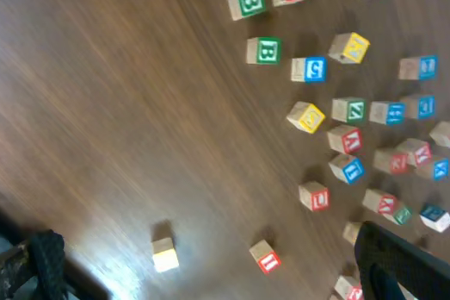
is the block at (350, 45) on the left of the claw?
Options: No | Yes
No
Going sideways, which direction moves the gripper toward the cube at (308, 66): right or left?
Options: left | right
right
